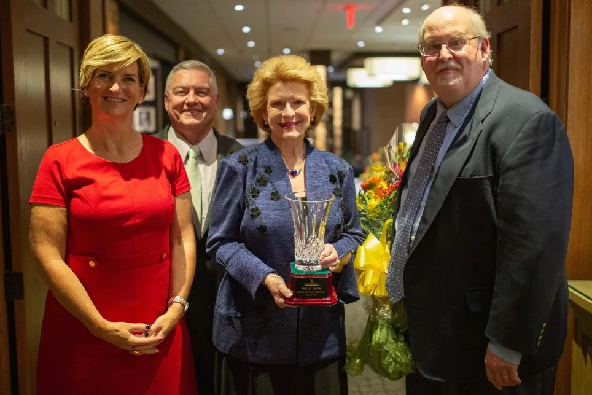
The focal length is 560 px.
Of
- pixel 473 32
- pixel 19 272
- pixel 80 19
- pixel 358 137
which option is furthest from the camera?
pixel 358 137

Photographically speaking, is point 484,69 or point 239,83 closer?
point 484,69

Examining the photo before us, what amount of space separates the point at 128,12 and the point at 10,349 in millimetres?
5055

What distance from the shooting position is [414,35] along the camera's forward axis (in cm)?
1059

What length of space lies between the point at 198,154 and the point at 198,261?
0.44 m

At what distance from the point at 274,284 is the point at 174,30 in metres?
7.80

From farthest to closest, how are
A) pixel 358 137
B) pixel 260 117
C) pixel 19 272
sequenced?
pixel 358 137, pixel 19 272, pixel 260 117

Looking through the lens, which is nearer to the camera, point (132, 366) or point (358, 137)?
point (132, 366)

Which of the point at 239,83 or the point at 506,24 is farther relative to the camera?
the point at 239,83

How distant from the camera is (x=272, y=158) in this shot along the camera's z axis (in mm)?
1809

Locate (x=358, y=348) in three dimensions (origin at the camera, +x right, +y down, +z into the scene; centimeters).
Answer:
(20, 49, 183)

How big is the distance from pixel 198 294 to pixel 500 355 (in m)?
1.16

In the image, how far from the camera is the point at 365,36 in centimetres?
1068

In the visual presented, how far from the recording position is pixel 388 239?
6.40ft

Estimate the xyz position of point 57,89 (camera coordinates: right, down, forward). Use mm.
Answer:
(-1088, -493, 2535)

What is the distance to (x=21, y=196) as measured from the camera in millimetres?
2211

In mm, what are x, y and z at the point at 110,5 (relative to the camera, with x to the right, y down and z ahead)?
(-1901, -1967, 5714)

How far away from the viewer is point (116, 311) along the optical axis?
1698mm

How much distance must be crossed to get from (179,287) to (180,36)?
8.12 metres

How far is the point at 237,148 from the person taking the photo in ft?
7.72

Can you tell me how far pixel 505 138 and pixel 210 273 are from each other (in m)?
1.22

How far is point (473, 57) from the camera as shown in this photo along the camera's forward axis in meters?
1.55

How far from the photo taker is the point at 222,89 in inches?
627
